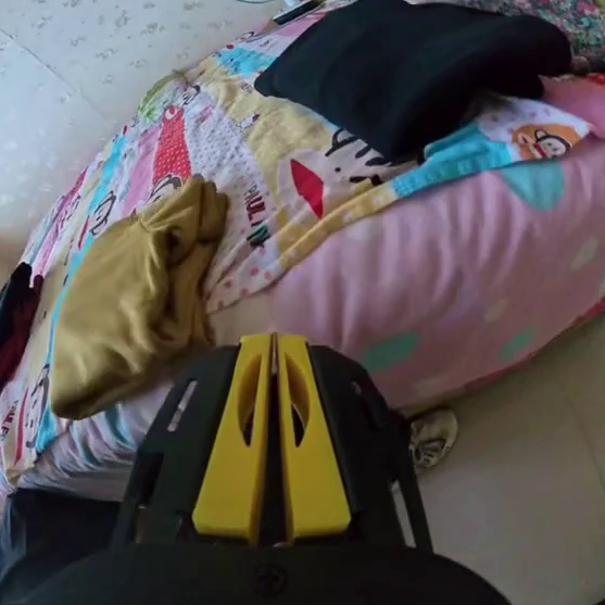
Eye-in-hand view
- the surface at (48, 142) distance to camera: 1243 millimetres
- Euclidean distance the surface at (389, 380) to the surface at (240, 290): 197 millimetres
- the surface at (389, 380) z distance from camera: 340 millimetres
- depth reading for the surface at (263, 131): 476 millimetres
- range to the surface at (240, 290): 287 millimetres
- the surface at (504, 305) compared to the surface at (499, 449), nearer: the surface at (504, 305)
- the surface at (301, 292) distance to camera: 263 millimetres
